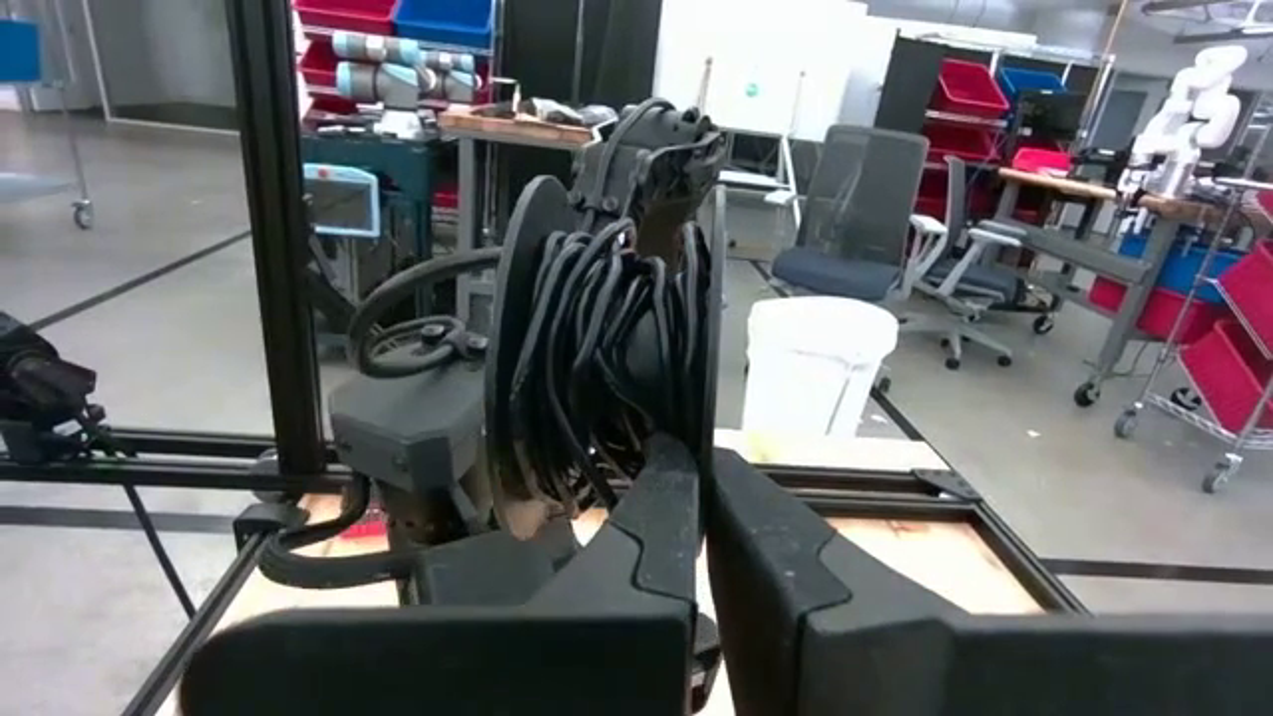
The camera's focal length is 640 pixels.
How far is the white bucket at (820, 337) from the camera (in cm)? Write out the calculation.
Real span ≈ 37.9 cm
Opposite edges: (748, 360), (879, 369)
Span in the image = √((879 - 748)² + (369 - 360)²) = 131 px
Distance = focal length · real span / span in the image = 640 · 37.9 / 131 = 185.2 cm
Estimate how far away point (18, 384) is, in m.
0.566
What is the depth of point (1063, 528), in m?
2.125
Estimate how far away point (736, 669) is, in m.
0.080
